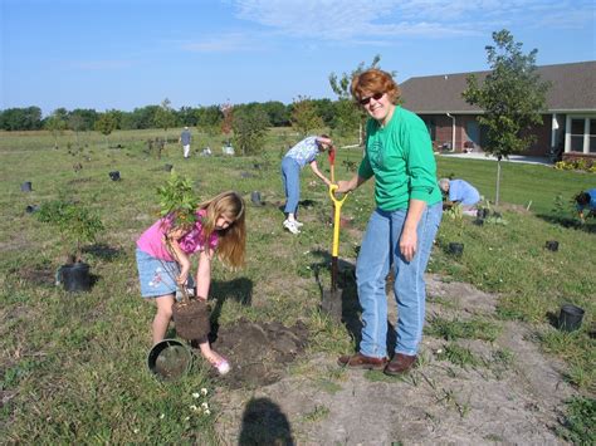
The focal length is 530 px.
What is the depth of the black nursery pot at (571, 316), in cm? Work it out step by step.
Endpoints: (574, 305), (567, 331)
Real size ≈ 22.9 cm
Apparent size = √((574 − 567)² + (331 − 305)²) = 27 px
Distance = focal length × real size / apparent size = 530 × 22.9 / 27 = 449.5 cm
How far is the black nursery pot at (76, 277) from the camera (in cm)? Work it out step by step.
Endpoints: (57, 277), (91, 277)
Real size ≈ 32.8 cm
Apparent size = 91 − 57 = 34 px
Distance = focal length × real size / apparent size = 530 × 32.8 / 34 = 511.3 cm
